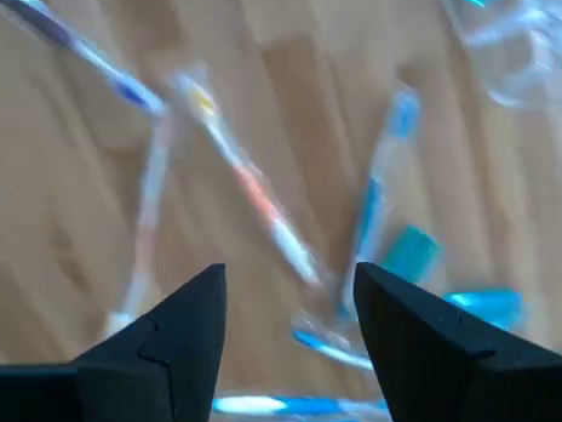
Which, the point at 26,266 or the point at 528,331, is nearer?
the point at 26,266

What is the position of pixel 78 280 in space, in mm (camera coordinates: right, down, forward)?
(-152, 52, 285)

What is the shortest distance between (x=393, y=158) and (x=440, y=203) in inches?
2.25

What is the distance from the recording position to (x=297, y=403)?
34.8 centimetres

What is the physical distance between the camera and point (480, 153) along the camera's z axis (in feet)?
1.053

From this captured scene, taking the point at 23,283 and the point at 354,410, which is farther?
the point at 354,410

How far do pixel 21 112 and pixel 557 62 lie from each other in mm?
395

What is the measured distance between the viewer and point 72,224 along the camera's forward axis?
0.901 feet

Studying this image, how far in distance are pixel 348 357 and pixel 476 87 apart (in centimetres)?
24.2

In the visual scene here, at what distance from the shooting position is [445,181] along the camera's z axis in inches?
12.64

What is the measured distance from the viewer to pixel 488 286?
13.93 inches

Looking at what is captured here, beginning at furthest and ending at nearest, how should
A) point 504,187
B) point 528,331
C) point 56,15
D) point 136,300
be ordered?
point 528,331 > point 504,187 > point 136,300 > point 56,15

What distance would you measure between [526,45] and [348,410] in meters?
0.334

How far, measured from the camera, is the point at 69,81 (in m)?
0.251

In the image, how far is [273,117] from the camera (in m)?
0.284

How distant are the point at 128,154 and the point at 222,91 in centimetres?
7.9

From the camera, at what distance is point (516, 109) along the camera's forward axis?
317 millimetres

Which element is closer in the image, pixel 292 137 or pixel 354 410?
pixel 292 137

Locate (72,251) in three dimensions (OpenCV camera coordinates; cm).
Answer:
(-15.4, 3.0, 27.9)

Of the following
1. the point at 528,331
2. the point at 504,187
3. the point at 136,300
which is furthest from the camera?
the point at 528,331

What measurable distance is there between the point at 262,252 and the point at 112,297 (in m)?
0.120

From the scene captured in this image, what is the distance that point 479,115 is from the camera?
31.3cm

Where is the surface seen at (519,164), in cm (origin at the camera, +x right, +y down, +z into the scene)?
(19.4, -3.8, 33.0)
